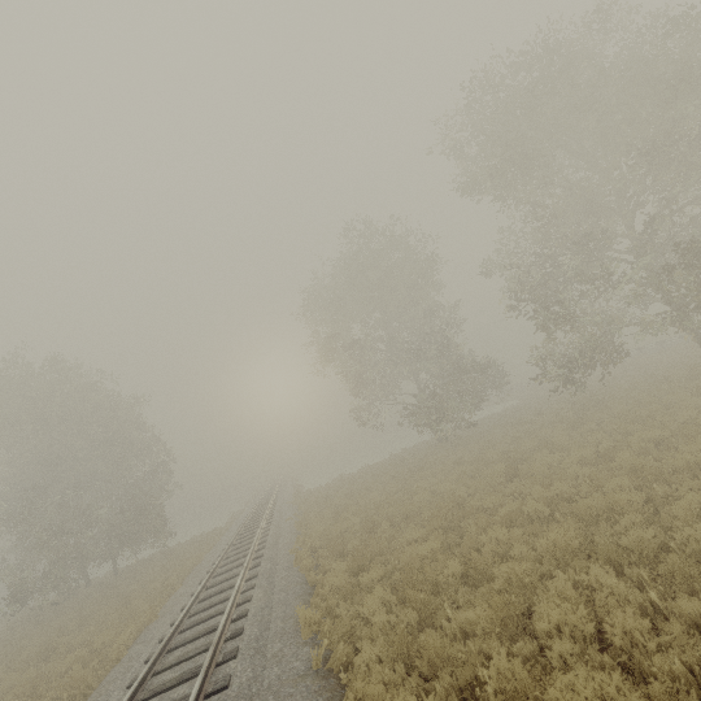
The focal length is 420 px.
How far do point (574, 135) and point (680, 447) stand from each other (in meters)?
19.0

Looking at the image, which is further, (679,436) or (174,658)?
(679,436)

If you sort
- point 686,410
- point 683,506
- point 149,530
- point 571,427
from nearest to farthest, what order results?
point 683,506
point 686,410
point 571,427
point 149,530

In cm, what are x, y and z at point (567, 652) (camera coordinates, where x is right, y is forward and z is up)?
(281, 572, -394)

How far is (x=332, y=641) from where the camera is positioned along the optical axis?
7777 mm

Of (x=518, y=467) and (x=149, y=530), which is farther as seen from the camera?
(x=149, y=530)

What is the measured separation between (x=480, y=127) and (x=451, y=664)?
23.0 m

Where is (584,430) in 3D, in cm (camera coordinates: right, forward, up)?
(926, 1731, -316)

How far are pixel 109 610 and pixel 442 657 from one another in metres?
17.9

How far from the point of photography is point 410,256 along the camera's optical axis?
32.7m

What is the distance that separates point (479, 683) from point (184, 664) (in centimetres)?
640

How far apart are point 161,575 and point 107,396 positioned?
14225mm

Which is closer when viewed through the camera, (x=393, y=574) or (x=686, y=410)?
(x=393, y=574)

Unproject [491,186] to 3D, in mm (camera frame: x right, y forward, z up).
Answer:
(7425, 22553, 8800)

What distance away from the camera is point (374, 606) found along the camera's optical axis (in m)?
8.46

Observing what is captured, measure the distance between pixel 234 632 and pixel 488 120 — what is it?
23.4 metres

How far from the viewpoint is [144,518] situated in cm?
2863

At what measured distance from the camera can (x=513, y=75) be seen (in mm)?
21326

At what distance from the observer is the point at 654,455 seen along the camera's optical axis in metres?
11.7

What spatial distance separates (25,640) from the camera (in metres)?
18.5

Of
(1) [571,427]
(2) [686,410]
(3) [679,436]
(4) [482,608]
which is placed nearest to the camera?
(4) [482,608]
